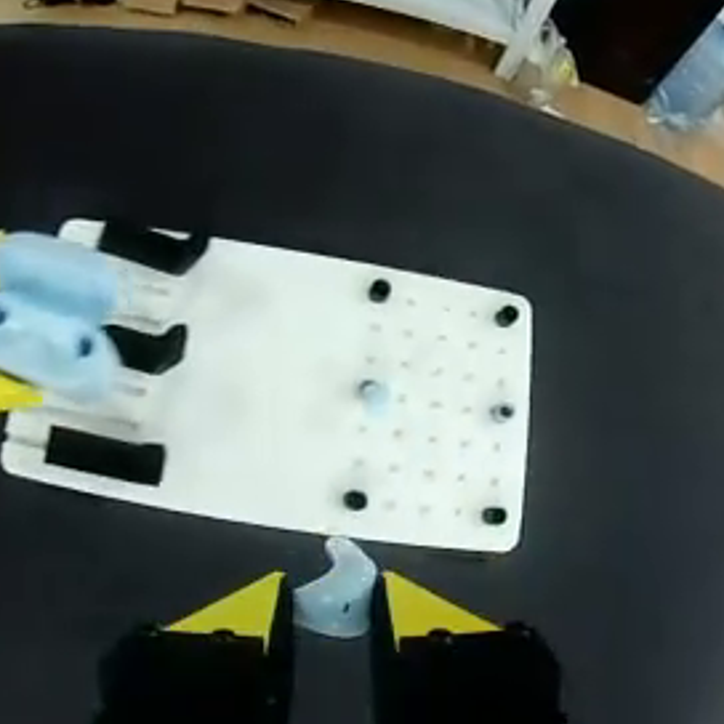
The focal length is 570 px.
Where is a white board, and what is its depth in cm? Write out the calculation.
Location: (262, 421)
Endpoints: (256, 522), (300, 254)
Apparent span = sqrt((300 - 256)**2 + (522 - 254)**2) = 272 px
True span ~ 15.5 cm
Depth = focal length * true span / apparent span = 570 * 15.5 / 272 = 32.5 cm
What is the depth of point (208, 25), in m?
1.271
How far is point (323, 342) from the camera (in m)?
0.317
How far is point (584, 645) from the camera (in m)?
0.303
